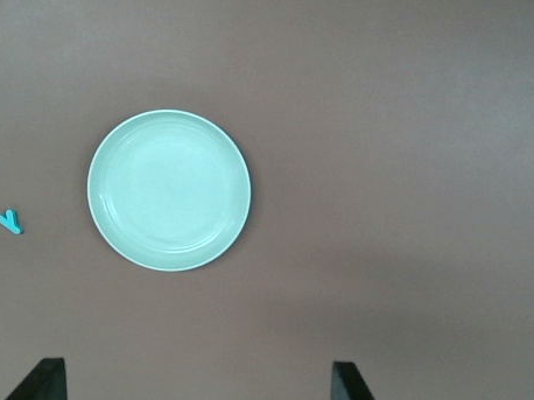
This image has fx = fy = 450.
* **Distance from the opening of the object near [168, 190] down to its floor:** 0.018 m
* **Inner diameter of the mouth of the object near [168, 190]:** 0.188 m
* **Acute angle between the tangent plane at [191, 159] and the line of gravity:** 87°
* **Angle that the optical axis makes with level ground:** 79°
